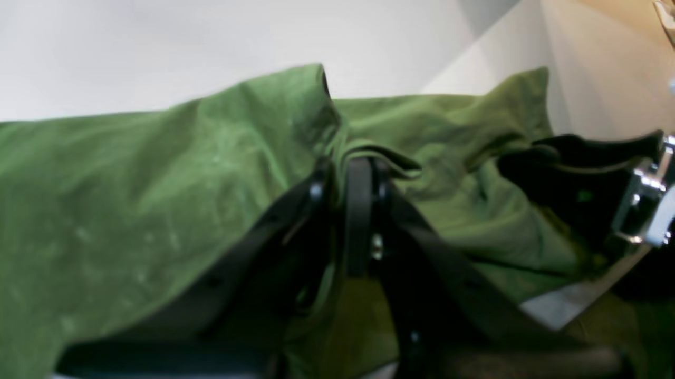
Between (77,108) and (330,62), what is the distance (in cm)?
14.8

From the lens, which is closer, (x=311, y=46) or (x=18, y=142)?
(x=18, y=142)

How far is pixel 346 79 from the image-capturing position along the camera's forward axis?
0.664 ft

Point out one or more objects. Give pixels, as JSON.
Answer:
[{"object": "t-shirt", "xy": [132, 200]}]

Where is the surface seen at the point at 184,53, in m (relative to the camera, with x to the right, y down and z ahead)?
(-0.095, -0.083, 0.170)

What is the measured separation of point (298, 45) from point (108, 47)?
0.361 feet

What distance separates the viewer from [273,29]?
0.644 ft

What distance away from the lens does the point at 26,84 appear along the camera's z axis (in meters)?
0.138

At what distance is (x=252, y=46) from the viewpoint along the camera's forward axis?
187mm

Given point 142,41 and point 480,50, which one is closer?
point 142,41

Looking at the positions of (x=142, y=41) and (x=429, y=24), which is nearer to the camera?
(x=142, y=41)

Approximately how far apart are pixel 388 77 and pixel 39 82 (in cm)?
20.3

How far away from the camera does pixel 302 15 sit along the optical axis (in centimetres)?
20.9

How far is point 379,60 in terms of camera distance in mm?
219

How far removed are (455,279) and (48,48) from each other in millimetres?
218

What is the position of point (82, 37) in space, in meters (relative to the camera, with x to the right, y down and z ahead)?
(-0.142, -0.085, 0.153)

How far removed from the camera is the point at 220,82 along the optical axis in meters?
0.171

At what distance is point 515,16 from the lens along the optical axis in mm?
306
